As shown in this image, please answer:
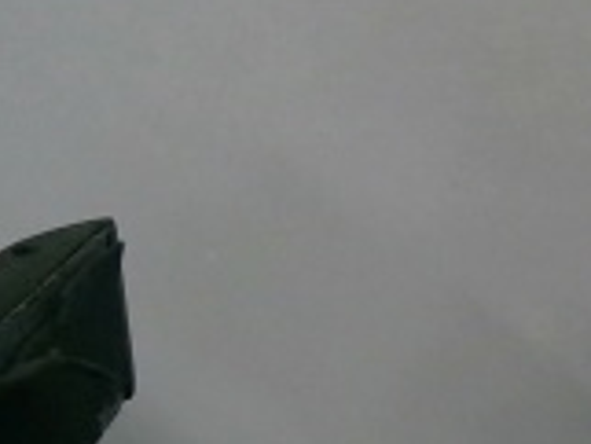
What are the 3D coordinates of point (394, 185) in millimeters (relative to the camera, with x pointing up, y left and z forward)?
(7, -20, 153)

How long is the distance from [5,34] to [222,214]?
71mm

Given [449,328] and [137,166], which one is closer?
[449,328]

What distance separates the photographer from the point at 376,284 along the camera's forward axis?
0.147 meters

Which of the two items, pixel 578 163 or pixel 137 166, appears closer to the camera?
pixel 578 163

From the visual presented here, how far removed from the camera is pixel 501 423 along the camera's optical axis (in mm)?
132

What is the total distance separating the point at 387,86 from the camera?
16.2 centimetres

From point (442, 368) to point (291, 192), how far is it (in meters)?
0.045

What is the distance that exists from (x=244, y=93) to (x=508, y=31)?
0.185ft

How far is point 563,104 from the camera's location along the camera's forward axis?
15.1 cm

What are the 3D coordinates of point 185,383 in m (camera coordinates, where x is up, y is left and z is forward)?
(-0.029, 0.019, 0.148)

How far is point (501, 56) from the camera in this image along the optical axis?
0.158 metres

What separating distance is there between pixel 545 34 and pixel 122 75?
0.294 ft

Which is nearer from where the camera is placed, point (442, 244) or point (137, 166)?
point (442, 244)

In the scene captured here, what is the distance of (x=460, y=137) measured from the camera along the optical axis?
154 millimetres

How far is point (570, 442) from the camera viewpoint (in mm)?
128

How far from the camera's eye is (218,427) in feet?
0.471

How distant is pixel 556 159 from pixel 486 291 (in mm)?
30

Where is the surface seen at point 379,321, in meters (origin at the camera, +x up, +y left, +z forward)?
(-0.018, -0.016, 0.144)

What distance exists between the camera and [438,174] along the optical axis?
15.2 centimetres

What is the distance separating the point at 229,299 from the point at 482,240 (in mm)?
48
